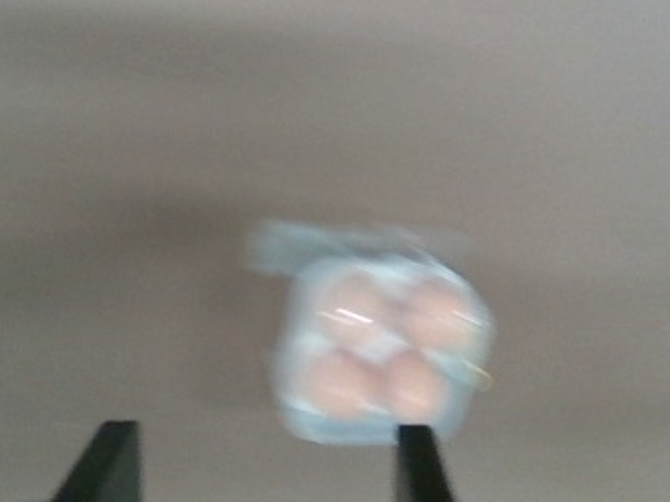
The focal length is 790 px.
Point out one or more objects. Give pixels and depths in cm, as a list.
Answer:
- box (379,351): 46.9 cm

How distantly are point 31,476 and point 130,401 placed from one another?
7.0 cm

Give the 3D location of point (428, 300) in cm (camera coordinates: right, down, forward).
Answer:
(5.3, 2.8, 45.9)

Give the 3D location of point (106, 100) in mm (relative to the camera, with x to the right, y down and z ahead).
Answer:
(-114, -75, 383)

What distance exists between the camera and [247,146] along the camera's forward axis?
0.42 meters

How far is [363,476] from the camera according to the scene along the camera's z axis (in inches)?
21.87

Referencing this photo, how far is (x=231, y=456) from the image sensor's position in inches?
19.96

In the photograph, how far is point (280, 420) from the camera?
1.664 feet

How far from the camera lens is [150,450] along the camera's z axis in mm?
483

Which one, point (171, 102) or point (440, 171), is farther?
point (440, 171)

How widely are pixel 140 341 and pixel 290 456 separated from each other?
0.14 meters

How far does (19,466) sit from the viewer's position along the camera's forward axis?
1.497ft

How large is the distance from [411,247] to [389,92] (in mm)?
101

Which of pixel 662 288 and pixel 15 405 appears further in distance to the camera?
pixel 662 288

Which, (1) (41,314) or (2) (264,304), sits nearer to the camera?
(1) (41,314)

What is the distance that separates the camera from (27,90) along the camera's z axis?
1.209 feet

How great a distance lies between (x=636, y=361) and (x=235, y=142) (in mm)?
363

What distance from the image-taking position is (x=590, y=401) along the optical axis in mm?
603
